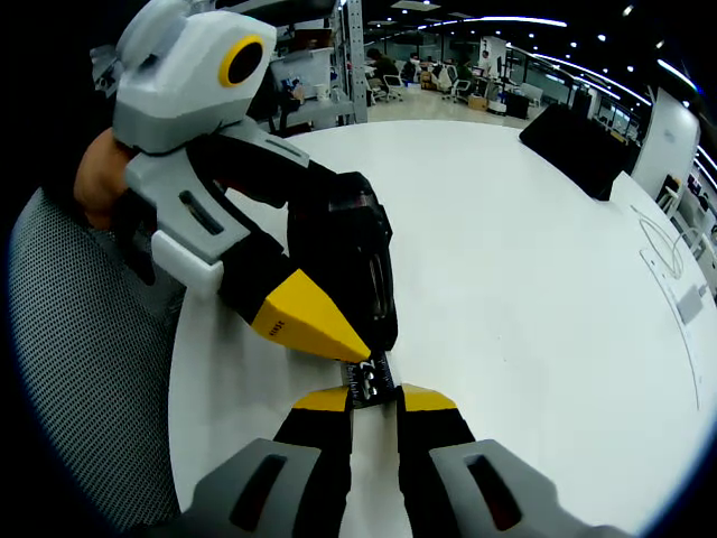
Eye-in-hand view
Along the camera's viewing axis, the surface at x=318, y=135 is 0.385 meters out.
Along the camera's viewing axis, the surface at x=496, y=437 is 0.097 meters out.
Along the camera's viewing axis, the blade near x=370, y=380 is 0.114 meters out.
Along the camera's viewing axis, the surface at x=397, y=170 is 0.270 meters out.
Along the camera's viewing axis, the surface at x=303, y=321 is 0.081 meters out.
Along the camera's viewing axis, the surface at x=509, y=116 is 3.284 meters out.
